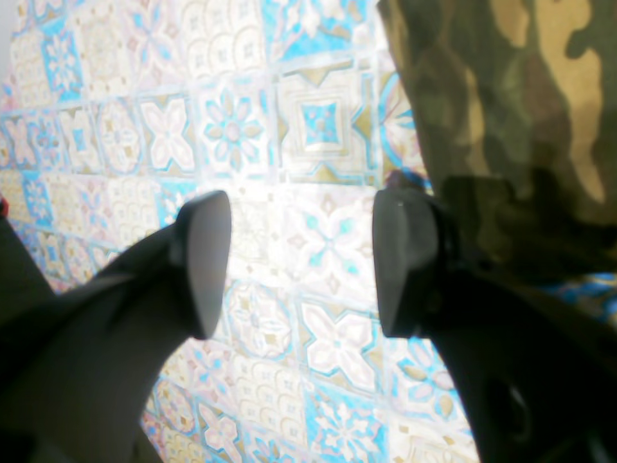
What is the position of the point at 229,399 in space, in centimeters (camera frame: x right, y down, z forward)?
(-9.3, 20.0, 41.3)

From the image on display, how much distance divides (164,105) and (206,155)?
2.84 inches

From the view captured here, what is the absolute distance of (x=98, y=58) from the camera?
38.8 cm

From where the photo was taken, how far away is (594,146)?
0.172 meters

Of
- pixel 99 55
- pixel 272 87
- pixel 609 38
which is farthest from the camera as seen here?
pixel 99 55

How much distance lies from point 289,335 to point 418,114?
220 mm

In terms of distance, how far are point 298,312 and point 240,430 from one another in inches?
8.38

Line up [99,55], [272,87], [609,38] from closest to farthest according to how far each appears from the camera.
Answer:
[609,38] < [272,87] < [99,55]

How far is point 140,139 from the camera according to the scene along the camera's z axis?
1.247 ft

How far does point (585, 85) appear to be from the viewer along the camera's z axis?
0.543 ft

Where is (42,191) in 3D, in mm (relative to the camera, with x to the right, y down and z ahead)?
(-450, -67, 596)

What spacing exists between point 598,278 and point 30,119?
71.4 cm

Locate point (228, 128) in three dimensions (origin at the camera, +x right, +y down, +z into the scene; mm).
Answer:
(-68, -87, 299)

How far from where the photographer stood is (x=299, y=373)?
0.331 metres

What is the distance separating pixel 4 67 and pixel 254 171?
1.797 feet

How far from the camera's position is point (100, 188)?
46.6cm

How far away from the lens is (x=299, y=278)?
299mm

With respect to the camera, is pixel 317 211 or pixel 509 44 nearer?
pixel 509 44

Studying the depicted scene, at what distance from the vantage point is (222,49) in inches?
11.12

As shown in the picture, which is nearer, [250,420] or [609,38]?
[609,38]

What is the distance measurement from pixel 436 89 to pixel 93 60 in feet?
1.261

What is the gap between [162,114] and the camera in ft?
1.136

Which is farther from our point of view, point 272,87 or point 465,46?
point 272,87
